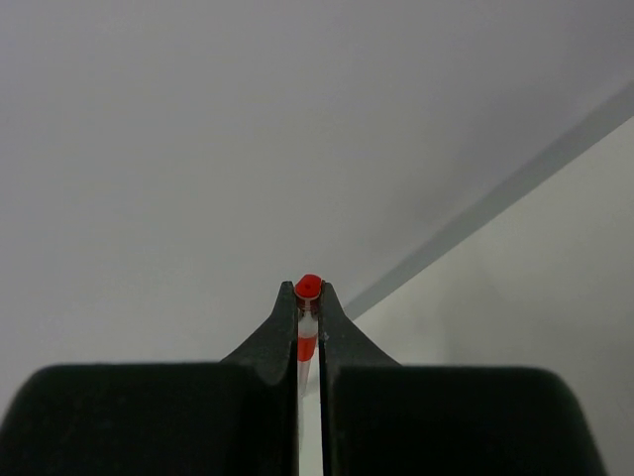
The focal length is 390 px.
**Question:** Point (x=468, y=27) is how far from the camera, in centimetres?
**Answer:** approximately 17 centimetres

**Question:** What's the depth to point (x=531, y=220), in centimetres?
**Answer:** approximately 17 centimetres

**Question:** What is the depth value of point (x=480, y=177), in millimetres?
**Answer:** approximately 216 millimetres

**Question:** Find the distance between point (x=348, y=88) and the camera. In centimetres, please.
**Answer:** approximately 19 centimetres

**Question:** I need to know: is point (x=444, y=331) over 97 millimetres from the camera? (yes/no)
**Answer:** yes

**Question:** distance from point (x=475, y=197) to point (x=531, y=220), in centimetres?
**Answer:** approximately 6 centimetres

